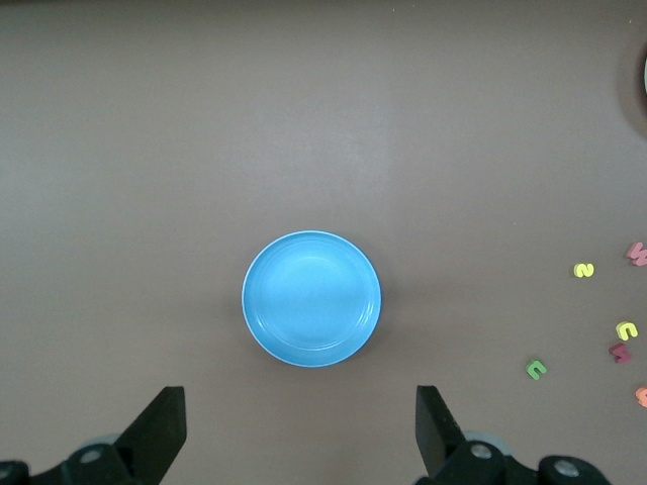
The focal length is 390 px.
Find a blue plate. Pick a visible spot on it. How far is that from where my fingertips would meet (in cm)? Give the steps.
Where the fingertips would meet: at (302, 394), depth ≈ 16.4 cm
Blue plate: at (310, 287), depth ≈ 57.3 cm
Forward = object depth − fingertip depth = 57.3 − 16.4 = 40.9 cm
Right of the fingertips ≈ -1.3 cm
Down from the fingertips ≈ -0.3 cm
Total distance = √(forward² + right² + down²) = √(40.9² + (-1.3)² + (-0.3)²) = 40.9 cm
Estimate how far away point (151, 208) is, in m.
0.572
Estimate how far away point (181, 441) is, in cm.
14.5
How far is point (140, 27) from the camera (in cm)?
54.9
